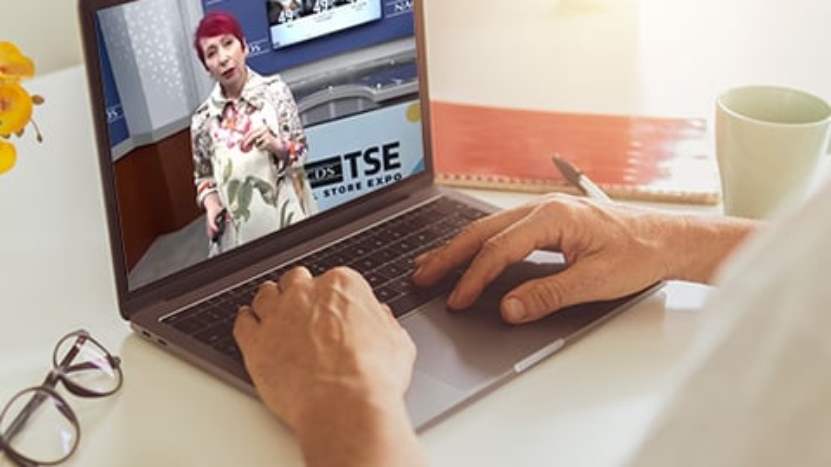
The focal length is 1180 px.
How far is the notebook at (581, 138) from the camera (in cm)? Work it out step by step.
Opposite edges: (432, 144), (716, 165)
Real span across the line of sight ≈ 30.3 cm
Apparent span = √((716 - 432)² + (165 - 144)²) = 285 px
Depth = focal length × real span / apparent span = 1180 × 30.3 / 285 = 125.5 cm
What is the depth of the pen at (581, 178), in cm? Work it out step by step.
Opposite edges: (553, 155), (608, 201)
Real span across the line of sight ≈ 7.3 cm
Apparent span = √((608 - 553)² + (201 - 155)²) = 72 px
Depth = focal length × real span / apparent span = 1180 × 7.3 / 72 = 119.6 cm
